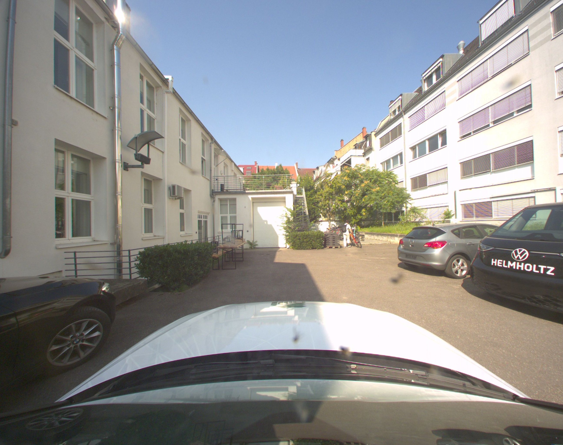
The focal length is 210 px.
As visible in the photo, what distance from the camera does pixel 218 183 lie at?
55.9 feet

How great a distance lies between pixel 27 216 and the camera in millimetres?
4234

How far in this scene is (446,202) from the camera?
55.7 feet

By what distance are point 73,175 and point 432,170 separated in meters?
22.6

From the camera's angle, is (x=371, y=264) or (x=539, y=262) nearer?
(x=539, y=262)

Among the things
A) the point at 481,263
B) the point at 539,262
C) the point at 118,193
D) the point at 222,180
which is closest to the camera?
the point at 539,262

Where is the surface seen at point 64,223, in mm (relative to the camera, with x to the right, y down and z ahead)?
(-5507, 65, 5257)

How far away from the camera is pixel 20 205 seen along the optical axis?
413cm

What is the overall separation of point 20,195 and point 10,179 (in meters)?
0.35

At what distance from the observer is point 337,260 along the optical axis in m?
8.83

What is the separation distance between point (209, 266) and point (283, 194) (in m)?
9.45

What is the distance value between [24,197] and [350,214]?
21.7 meters

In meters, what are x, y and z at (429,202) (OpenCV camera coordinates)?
(12.78, -1.63, 18.70)

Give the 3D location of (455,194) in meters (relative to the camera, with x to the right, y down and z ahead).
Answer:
(13.06, -2.06, 16.22)

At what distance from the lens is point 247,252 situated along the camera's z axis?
11857 mm

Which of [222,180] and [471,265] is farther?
[222,180]

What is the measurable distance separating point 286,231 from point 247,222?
2898 mm

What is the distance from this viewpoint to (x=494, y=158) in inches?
534

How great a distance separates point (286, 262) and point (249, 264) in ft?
4.81

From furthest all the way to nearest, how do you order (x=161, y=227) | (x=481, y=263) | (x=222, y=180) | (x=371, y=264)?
(x=222, y=180) → (x=161, y=227) → (x=371, y=264) → (x=481, y=263)

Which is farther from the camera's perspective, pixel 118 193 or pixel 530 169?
pixel 530 169

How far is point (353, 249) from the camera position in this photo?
40.3 feet

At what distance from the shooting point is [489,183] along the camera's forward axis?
13.9m
